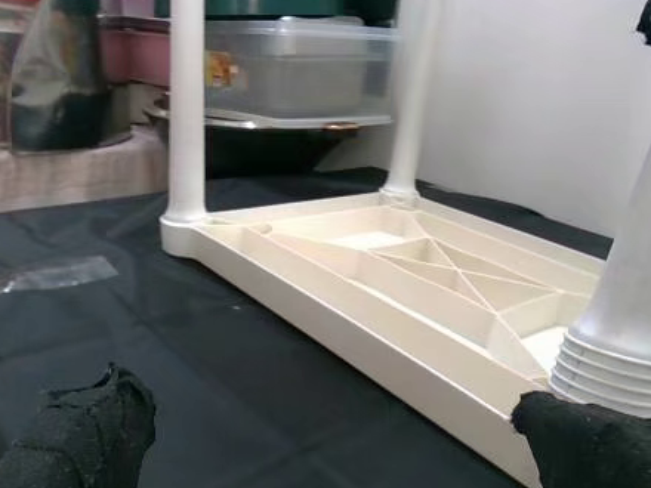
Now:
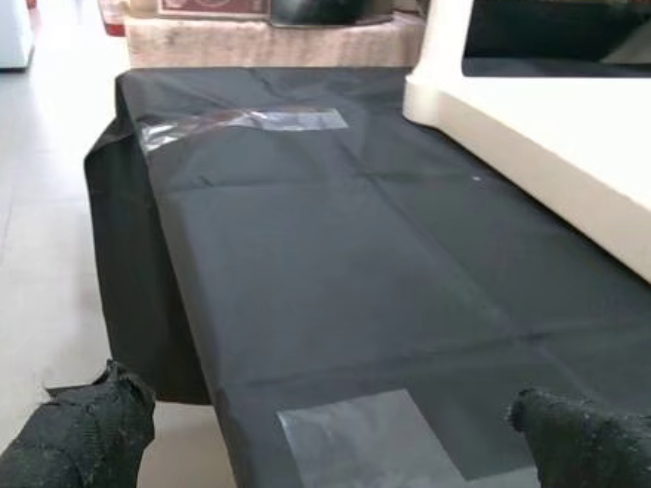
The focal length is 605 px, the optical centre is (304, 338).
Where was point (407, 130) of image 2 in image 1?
[170, 267]
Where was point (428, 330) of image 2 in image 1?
[226, 466]
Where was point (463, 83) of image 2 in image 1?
[209, 219]
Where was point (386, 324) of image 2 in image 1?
[193, 469]
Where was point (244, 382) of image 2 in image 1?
out of view
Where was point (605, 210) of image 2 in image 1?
[337, 331]
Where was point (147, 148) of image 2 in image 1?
out of view
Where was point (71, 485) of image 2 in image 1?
on the gripper
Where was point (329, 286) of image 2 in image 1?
hidden
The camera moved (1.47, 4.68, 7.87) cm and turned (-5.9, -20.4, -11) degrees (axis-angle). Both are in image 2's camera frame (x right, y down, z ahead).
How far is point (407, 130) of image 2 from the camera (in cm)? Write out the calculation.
Same point in image 1: (170, 267)
Lens distortion: small
Without the rotation = (170, 267) rotated by (5.9, 20.4, 11) degrees = (409, 200)
Parallax in y = 200 - 130 = 70 px
Pixels from centre = 200 - 338 = -138 px
Depth = (focal length · move down - pixels from centre · move ahead) / parallax = (605 · 4.68 - (-138) · 7.87) / 70 = (2831.4 - (-1086.06)) / 70 = 3917.46 / 70 = 56.0 cm
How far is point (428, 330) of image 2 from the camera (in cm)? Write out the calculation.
Same point in image 1: (226, 466)
Lens distortion: small
Without the rotation = (226, 466) rotated by (5.9, 20.4, 11) degrees = (425, 407)
Parallax in y = 407 - 330 = 77 px
Pixels from centre = 407 - 338 = 69 px
Depth = (focal length · move down - pixels from centre · move ahead) / parallax = (605 · 4.68 - 69 · 7.87) / 77 = (2831.4 - 543.03) / 77 = 2288.37 / 77 = 29.7 cm
